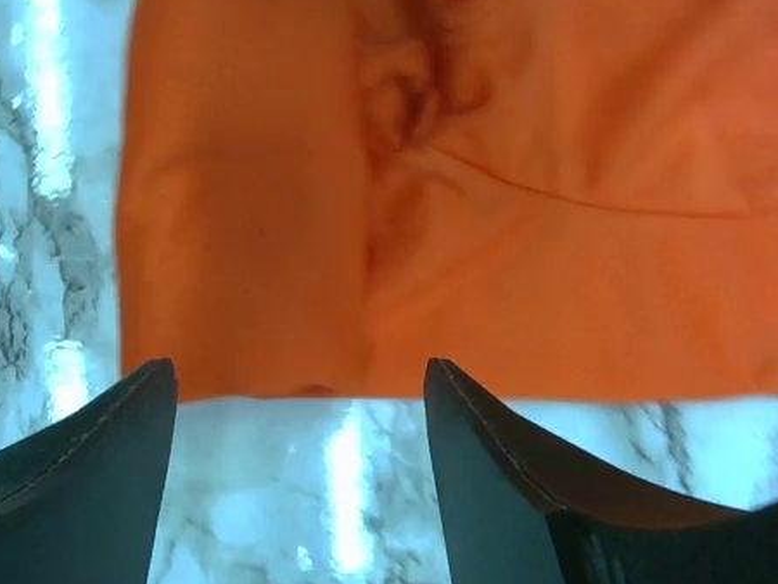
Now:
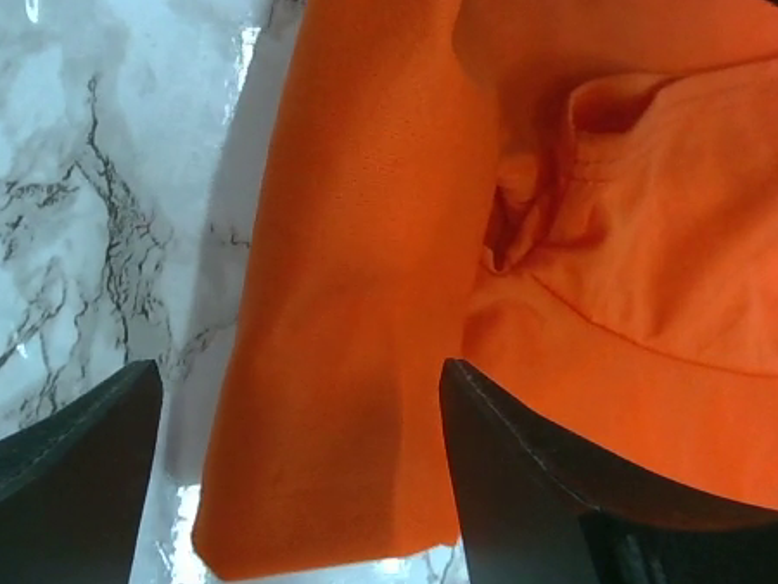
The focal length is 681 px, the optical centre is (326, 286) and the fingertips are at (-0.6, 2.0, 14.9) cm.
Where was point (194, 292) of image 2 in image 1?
[108, 205]
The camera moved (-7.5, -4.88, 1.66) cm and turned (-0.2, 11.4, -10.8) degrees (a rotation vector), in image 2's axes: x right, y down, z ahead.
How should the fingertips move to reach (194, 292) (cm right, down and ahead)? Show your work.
Same point in image 1: (108, 205)
Lens distortion: small
With the camera's turn undone = (108, 205) rotated by (0.2, -11.4, 10.8) degrees = (-31, 139)
Parallax in x = -31 - 194 = -225 px
Pixels from centre = -31 - 326 = -357 px
Depth = (focal length · move right - pixels from centre · move ahead) / parallax = (681 · (-7.5) - (-357) · 1.66) / (-225) = (-5107.5 - (-592.62)) / (-225) = -4514.88 / (-225) = 20.1 cm
Right of the camera = (x - centre x) · depth / focal length = (194 - 326) · 20.1 / 681 = -3.9 cm
Down from the camera = (y - centre y) · depth / focal length = (292 - 286) · 20.1 / 681 = 0.2 cm
From the fingertips = (right, down, depth) - fingertips = (-3.9, 0.2, 20.1) - (-0.6, 2.0, 14.9) = (-3.3, -1.8, 5.2) cm
Between the fingers? no
